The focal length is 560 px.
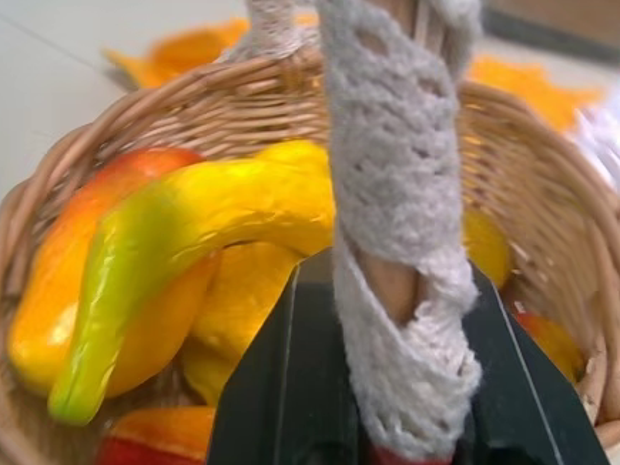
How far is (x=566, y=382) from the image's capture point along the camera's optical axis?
0.06 m

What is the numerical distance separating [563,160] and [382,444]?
0.17m

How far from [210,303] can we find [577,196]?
12.7 centimetres

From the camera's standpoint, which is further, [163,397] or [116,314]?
[163,397]

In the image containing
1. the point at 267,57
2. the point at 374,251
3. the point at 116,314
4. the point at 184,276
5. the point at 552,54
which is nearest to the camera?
the point at 374,251

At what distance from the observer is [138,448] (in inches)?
6.62

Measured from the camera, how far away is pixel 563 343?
18.7cm

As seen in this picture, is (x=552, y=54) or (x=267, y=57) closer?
(x=267, y=57)

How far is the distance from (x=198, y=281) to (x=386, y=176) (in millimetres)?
127

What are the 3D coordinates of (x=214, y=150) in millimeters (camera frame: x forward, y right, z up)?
(223, -37, 32)

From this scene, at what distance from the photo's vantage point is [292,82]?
226 millimetres

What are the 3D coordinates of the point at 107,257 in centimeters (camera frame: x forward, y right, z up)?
(13.6, -4.8, -0.6)

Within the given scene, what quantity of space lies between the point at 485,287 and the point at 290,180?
0.317ft

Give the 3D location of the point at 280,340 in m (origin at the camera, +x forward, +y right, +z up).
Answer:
(0.066, -0.003, -0.012)

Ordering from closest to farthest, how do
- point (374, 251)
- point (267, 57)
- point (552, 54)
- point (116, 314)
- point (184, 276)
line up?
1. point (374, 251)
2. point (116, 314)
3. point (184, 276)
4. point (267, 57)
5. point (552, 54)

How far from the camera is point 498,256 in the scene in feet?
0.72

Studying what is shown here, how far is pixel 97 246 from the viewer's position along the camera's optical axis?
13.8 centimetres

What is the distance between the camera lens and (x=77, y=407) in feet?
0.42

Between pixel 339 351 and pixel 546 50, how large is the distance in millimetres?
539

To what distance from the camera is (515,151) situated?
215mm

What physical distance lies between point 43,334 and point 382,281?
0.12 m

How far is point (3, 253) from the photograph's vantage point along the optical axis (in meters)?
0.16

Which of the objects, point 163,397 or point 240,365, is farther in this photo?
point 163,397
